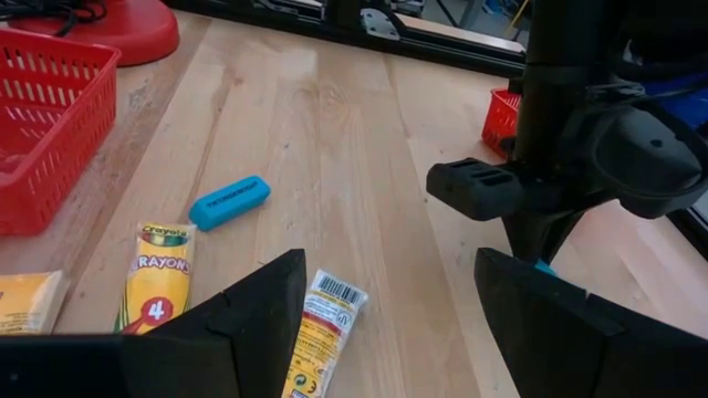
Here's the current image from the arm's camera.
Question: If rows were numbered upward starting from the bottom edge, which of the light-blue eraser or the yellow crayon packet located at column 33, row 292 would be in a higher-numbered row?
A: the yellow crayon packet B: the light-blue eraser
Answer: B

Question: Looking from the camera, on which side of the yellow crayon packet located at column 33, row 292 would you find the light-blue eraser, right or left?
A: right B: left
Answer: A

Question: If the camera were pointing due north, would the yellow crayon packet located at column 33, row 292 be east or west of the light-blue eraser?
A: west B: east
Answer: A

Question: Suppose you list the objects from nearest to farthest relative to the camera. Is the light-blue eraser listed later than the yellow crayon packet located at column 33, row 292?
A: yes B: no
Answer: A

